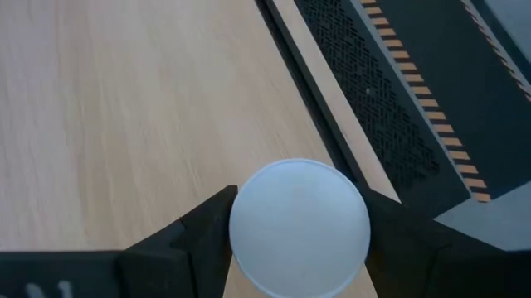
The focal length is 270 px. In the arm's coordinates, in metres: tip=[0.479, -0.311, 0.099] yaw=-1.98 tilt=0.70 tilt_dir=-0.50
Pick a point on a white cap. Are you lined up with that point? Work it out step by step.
White cap: pixel (299, 228)
Spot straight below the gripper: (294, 195)
Error right in the picture ≈ -0.003 m
Error up in the picture ≈ -0.015 m
Picture right, in the arm's axes = (cos(yaw), sin(yaw)) = (cos(-1.98), sin(-1.98)) = (-0.398, -0.917)
Picture up, in the arm's axes = (-sin(yaw), cos(yaw)) = (0.917, -0.398)
Move = error right · picture right + error up · picture up = -0.003 · (-0.398, -0.917) + (-0.015) · (0.917, -0.398) = (-0.013, 0.009) m
Target = tip + move = (0.479, -0.311) + (-0.013, 0.009) = (0.466, -0.302) m
Distance to move = √((-0.013)² + 0.009²) = 0.016 m
Lined up (within 0.02 m)? 0.016 < 0.02, so yes
